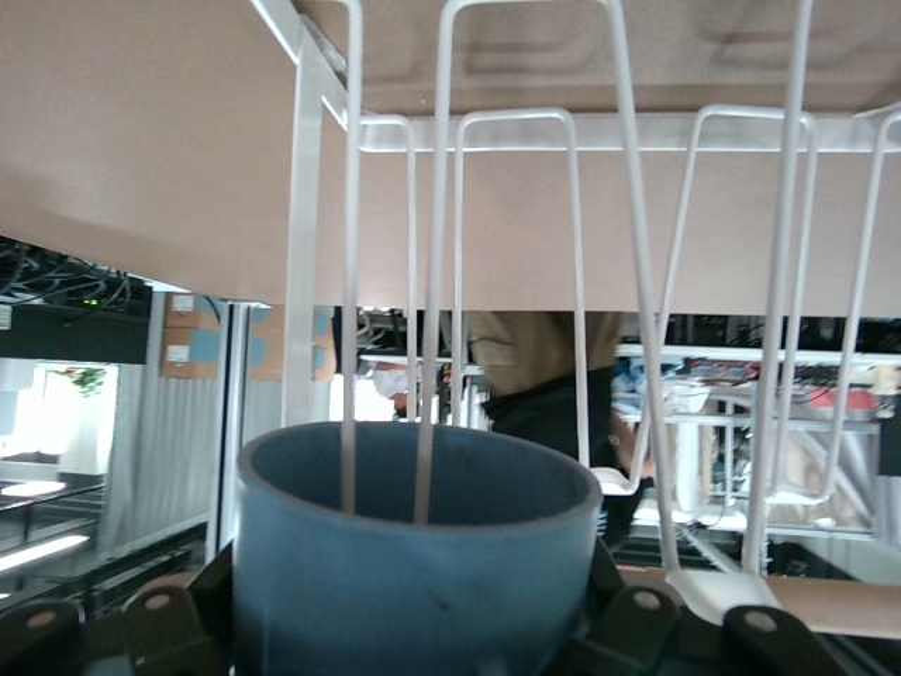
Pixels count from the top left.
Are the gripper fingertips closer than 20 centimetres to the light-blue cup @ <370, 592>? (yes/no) yes
